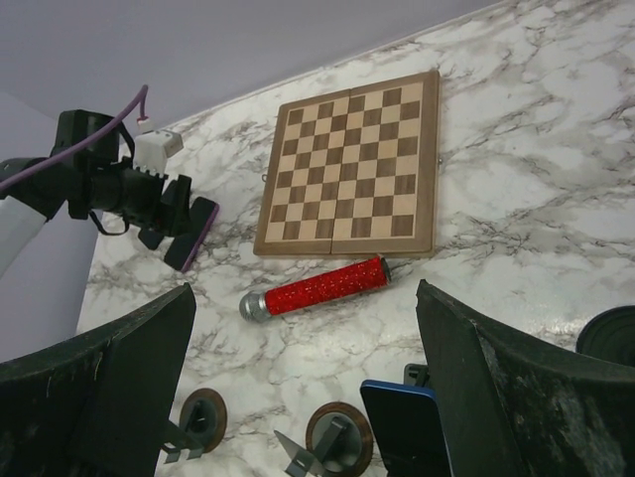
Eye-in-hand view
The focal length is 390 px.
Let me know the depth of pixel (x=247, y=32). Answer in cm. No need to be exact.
68 centimetres.
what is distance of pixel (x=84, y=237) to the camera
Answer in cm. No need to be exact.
92 centimetres.
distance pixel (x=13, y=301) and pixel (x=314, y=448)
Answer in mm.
677 millimetres.
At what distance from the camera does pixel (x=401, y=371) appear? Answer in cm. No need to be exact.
49 centimetres.
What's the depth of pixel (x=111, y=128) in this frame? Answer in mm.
501 millimetres.
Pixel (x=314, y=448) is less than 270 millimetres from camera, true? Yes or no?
No.
